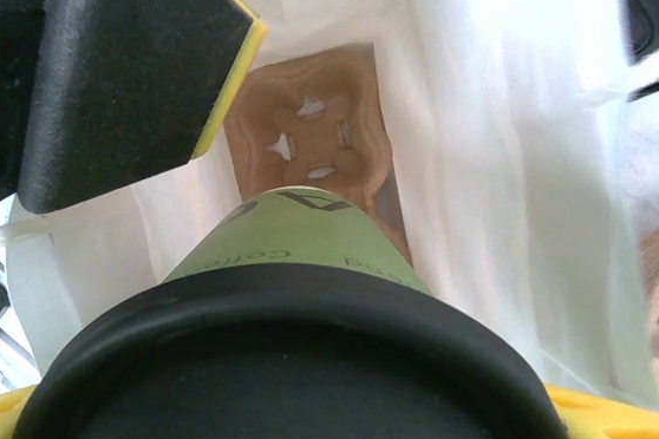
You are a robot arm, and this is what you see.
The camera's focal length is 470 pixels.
**Question:** If paint floods the photo upward from the bottom, does the takeout coffee at column 299, row 241 stay clear of it longer than the brown carrier at column 311, row 122?
**Answer:** no

**Question:** If the brown carrier at column 311, row 122 and the takeout coffee at column 299, row 241 swapped places, would the brown carrier at column 311, row 122 end up farther from the camera than it is now?
**Answer:** no

**Question:** Would the takeout coffee at column 299, row 241 need a longer hook than the brown carrier at column 311, row 122 to pull it in to the camera?
**Answer:** no

